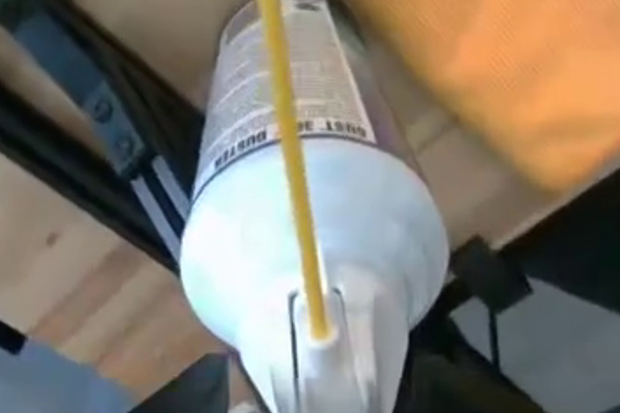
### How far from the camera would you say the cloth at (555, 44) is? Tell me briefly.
252 millimeters from the camera.

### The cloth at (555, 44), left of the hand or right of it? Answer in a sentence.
For the cloth at (555, 44), it's right.

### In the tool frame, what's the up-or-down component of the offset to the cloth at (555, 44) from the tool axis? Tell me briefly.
Estimate: 67 millimeters up.

